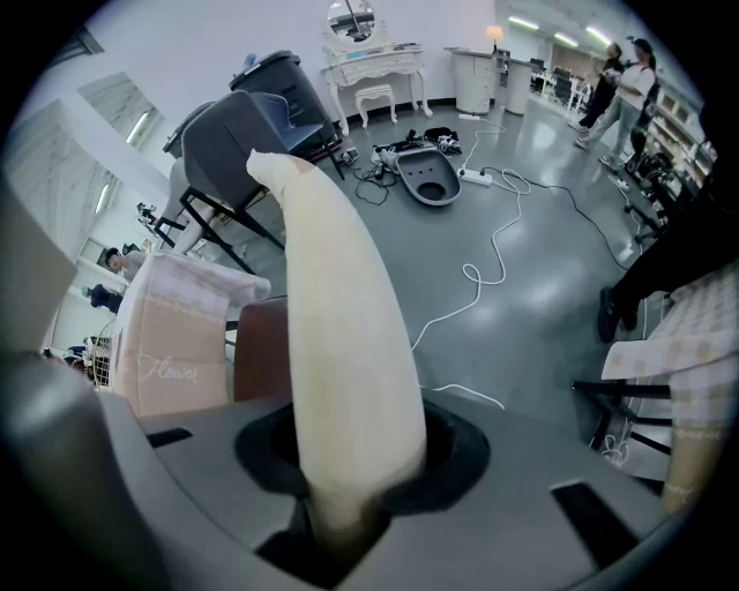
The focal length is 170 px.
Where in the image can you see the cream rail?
(334,300)

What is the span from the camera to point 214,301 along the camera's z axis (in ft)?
1.461

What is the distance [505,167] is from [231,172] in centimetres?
161.9

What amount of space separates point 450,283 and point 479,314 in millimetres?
178

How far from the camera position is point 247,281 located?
1.703 ft

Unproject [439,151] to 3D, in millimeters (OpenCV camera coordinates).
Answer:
(454, -911, 835)

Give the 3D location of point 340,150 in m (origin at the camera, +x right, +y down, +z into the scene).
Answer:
(-0.237, -1.389, 1.323)

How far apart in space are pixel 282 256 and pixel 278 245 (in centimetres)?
7.9

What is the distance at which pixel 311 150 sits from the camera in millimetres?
1264

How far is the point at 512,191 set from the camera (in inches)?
30.99

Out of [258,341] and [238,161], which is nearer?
[258,341]

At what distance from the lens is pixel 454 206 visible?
0.840m

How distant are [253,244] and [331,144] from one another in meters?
1.155

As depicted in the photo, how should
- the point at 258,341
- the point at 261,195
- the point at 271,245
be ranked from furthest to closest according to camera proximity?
the point at 261,195 → the point at 271,245 → the point at 258,341

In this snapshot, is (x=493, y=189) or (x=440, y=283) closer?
(x=440, y=283)

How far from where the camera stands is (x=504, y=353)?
1.837ft

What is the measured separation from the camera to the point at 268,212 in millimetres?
1254

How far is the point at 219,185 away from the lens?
50.6 centimetres

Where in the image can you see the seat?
[261,358]
